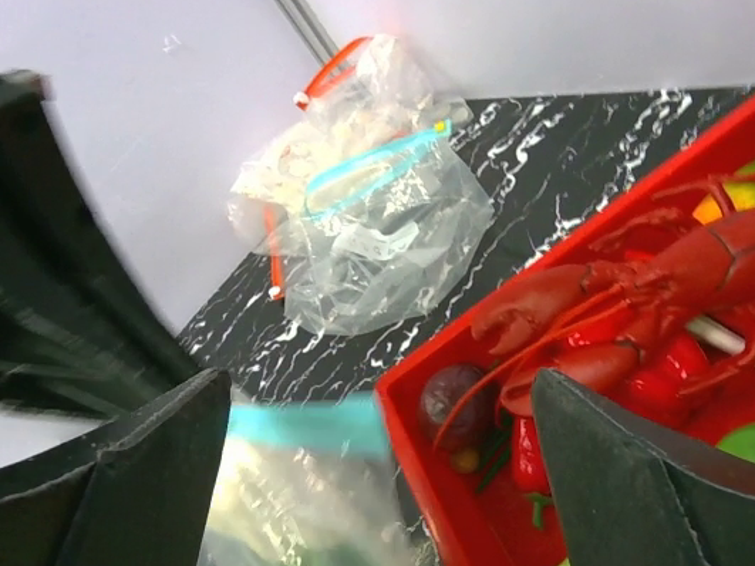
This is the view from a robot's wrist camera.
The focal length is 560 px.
- To put the red lobster near (730, 263) where the red basket near (496, 558) is, should it go right or left in the photo?
= left
- The red lobster near (730, 263) is the goal: which vertical direction on screen gets the red basket near (496, 558) there?
= up
